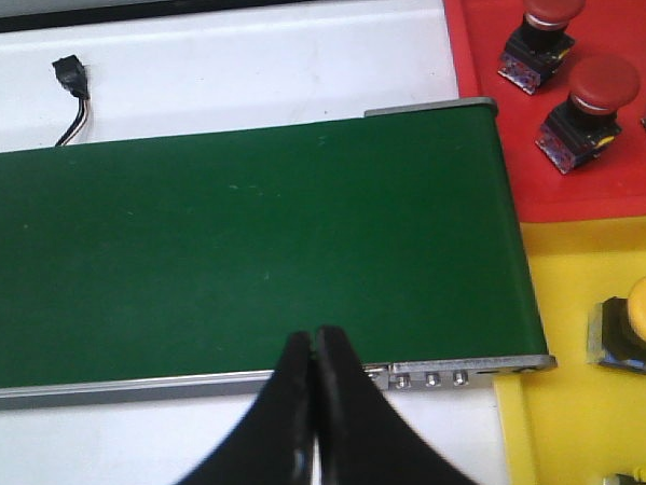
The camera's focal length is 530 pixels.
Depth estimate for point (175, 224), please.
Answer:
30.8 centimetres
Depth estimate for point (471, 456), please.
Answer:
31.0 centimetres
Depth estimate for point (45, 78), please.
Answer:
45.4 centimetres
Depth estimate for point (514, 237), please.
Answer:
29.0 centimetres
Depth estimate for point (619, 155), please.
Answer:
37.5 centimetres
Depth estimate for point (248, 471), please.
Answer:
6.6 centimetres
